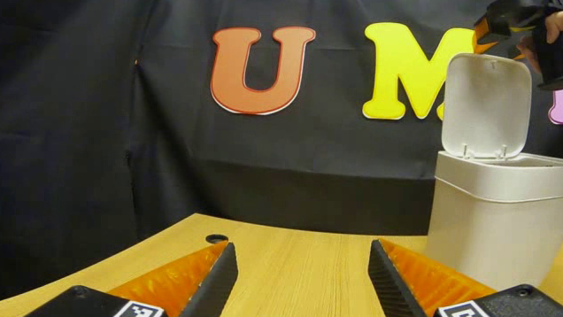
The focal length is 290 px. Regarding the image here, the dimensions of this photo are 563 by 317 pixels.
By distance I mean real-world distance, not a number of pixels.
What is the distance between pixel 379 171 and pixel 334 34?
1.552 ft

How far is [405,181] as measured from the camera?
0.707 metres

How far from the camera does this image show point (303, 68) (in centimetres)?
77.8

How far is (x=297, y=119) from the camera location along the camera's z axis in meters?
0.786

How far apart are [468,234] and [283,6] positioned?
87.0cm

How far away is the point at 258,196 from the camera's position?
0.820 m

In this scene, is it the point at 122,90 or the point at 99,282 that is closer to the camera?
the point at 99,282

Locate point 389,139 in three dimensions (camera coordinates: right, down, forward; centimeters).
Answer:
(29.2, -5.5, 72.2)

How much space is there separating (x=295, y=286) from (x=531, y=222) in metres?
0.381

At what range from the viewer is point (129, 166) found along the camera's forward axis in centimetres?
92.4

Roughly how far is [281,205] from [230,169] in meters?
0.192

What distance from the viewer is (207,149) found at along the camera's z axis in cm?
85.7

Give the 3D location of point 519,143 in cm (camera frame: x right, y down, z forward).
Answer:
(44.3, -1.9, 39.4)

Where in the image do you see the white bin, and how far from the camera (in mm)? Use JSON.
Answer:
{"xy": [504, 220], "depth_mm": 244}

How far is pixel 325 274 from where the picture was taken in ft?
1.622

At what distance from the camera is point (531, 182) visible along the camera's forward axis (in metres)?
0.222
